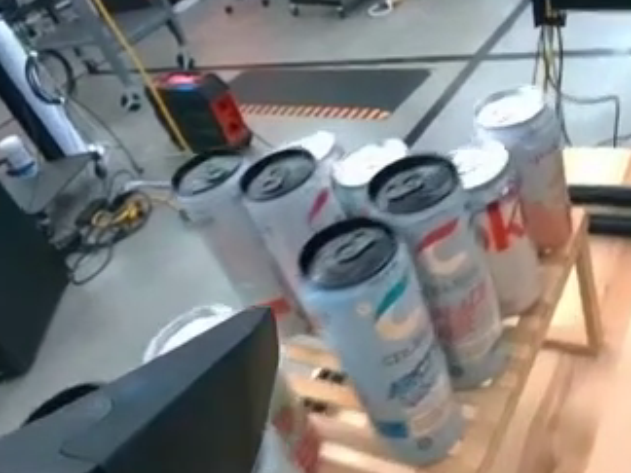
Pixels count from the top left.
the point at (147, 448) depth: 7 cm
the point at (300, 100) farther than the point at (244, 279) by: 293 cm
the point at (106, 139) observed depth: 372 cm
the point at (34, 189) camera distance: 327 cm
the point at (65, 363) depth from viewpoint: 238 cm
depth to the point at (102, 425): 7 cm
